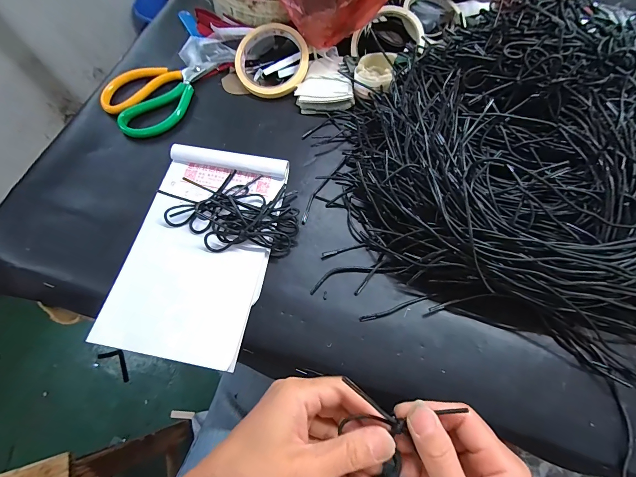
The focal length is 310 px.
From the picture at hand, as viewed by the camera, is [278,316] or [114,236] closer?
[278,316]

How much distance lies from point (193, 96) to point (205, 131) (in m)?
0.05

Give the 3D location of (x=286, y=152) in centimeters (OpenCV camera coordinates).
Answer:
(-3.8, -10.3, 38.0)

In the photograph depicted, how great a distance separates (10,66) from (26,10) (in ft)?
0.68

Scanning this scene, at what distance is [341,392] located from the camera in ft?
0.69

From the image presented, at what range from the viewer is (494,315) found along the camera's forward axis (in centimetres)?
30.4

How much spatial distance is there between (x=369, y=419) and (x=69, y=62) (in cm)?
154.5

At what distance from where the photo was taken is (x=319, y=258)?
320mm

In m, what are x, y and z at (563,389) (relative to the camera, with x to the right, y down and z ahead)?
(0.213, 0.131, 0.273)

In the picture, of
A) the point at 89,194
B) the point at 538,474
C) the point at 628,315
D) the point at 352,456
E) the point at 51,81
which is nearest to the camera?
the point at 352,456

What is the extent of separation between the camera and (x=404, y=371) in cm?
28.0

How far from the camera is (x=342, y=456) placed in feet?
0.60

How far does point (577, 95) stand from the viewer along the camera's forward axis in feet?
1.02

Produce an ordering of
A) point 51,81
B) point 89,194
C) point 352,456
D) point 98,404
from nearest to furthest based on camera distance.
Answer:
point 352,456
point 89,194
point 98,404
point 51,81

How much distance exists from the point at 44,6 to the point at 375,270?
1.42 m

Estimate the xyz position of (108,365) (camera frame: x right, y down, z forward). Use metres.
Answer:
(-0.620, 0.376, 0.933)

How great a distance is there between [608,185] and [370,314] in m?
0.24

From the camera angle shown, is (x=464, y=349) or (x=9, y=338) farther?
(x=9, y=338)

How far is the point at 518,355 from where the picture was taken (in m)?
0.28

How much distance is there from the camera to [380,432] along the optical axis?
0.19m

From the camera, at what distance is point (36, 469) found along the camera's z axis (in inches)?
18.67

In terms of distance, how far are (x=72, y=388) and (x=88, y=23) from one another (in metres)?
1.27

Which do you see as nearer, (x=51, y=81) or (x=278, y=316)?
(x=278, y=316)
